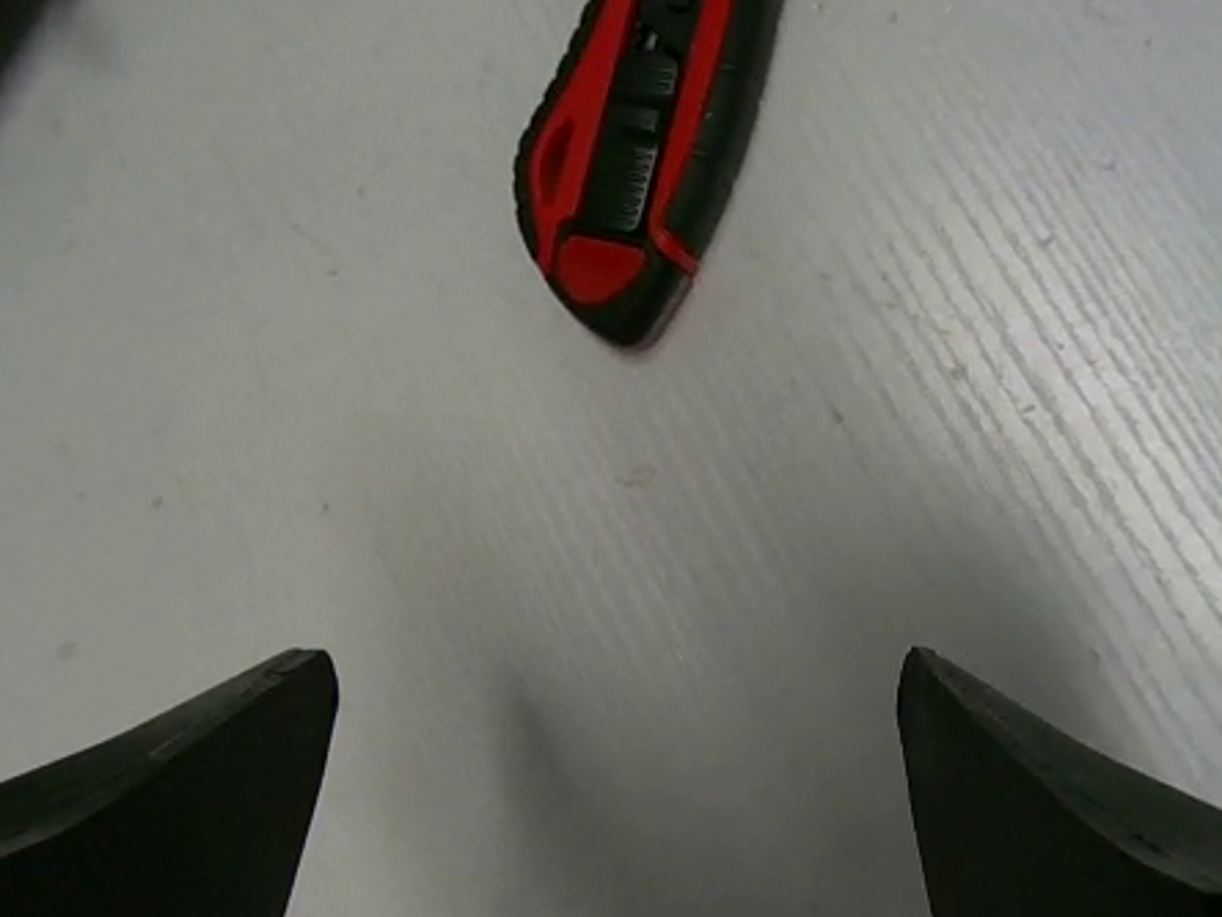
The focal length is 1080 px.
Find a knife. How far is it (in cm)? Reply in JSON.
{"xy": [637, 139], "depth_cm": 19.2}
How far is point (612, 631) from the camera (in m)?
0.22
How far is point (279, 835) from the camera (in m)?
0.13
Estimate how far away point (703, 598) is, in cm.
21.1
